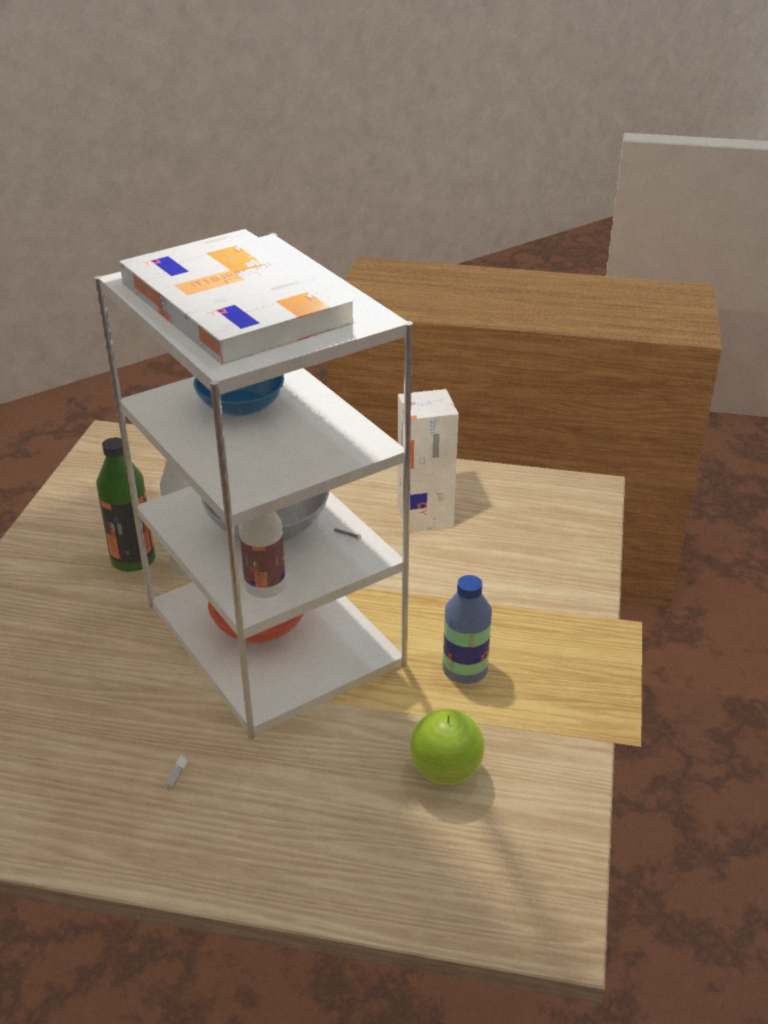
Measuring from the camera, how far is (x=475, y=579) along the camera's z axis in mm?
1321

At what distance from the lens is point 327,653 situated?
1.399 metres

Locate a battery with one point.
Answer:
(176, 772)

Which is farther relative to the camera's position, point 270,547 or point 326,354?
point 270,547

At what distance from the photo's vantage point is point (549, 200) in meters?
4.709

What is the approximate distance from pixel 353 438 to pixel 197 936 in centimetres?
124.9

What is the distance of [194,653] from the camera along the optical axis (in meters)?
1.399

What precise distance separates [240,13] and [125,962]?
2813 millimetres

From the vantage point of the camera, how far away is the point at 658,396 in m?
2.478

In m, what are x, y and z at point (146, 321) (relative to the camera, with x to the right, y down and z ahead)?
(-0.242, -0.194, 1.128)

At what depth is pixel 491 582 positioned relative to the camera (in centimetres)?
153.5

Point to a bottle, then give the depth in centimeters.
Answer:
[121,509], 149.2 centimeters

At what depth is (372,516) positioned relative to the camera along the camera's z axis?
1661mm

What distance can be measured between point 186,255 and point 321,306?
7.79 inches

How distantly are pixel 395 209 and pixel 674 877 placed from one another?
9.324 ft

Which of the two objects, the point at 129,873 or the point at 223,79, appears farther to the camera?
the point at 223,79

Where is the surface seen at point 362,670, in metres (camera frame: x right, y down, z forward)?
(-0.027, 0.197, 1.374)

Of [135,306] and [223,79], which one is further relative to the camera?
[223,79]

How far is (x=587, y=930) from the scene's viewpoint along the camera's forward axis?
1.098m
